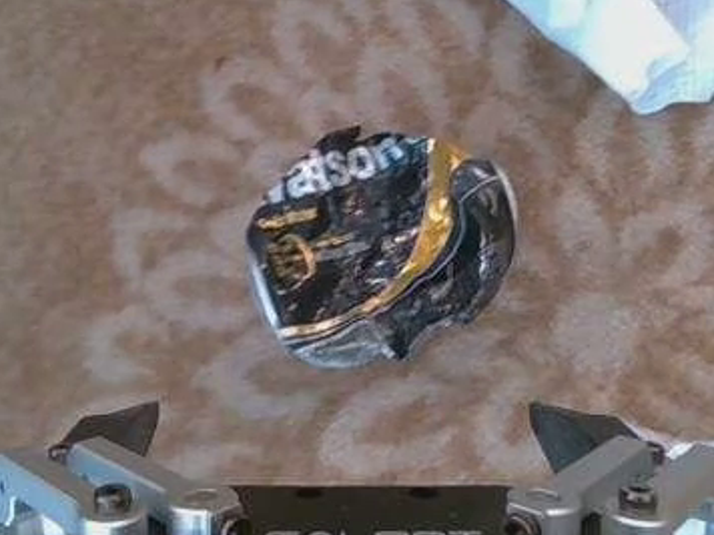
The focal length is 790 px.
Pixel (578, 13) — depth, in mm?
~322 millimetres
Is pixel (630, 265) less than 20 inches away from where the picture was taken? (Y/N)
Y
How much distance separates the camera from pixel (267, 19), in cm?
~38.9 centimetres
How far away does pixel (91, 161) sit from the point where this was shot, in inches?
~15.1 inches
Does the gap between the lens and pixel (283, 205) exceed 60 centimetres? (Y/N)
N
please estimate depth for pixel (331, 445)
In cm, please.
~30.8 centimetres
